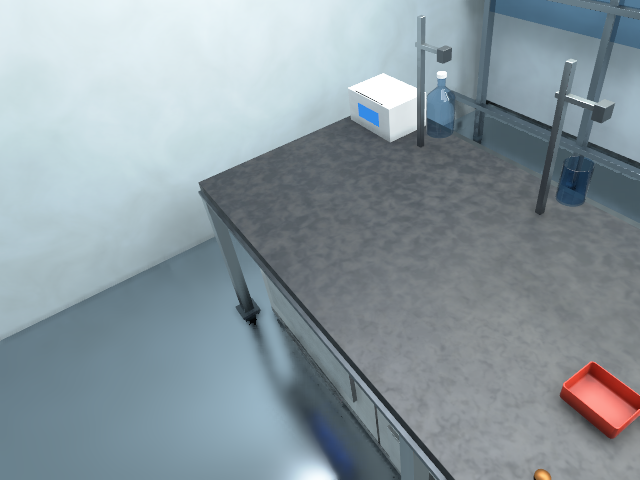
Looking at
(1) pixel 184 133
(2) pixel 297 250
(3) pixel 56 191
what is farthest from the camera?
(1) pixel 184 133

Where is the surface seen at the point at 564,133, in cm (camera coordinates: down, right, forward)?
(-81.0, 186.0, 374.9)

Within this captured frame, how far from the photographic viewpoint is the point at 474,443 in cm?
121.9

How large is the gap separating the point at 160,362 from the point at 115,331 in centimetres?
41.0

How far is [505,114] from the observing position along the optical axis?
3.543 m

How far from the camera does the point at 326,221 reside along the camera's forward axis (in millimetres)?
1937

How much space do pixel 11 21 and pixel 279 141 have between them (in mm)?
1584

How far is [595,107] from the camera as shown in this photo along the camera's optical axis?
141.6cm

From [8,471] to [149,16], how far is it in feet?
7.503

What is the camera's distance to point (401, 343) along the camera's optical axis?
4.811ft

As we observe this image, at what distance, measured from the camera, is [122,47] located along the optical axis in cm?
247.6

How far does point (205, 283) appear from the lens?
3063mm

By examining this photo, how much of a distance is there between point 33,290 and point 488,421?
8.741 feet

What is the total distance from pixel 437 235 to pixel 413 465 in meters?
0.791

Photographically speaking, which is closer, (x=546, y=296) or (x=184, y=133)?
(x=546, y=296)

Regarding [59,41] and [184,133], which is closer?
[59,41]

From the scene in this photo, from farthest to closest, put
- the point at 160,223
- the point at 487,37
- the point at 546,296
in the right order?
1. the point at 487,37
2. the point at 160,223
3. the point at 546,296

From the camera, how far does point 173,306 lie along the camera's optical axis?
2.952 meters

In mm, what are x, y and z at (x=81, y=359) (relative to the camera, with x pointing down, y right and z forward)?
(665, -1327, 2741)

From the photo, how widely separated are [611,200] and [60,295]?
3487mm

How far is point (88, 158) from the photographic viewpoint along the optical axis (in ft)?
8.742

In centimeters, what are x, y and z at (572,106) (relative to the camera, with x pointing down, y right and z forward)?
(-89.1, 168.5, 328.9)
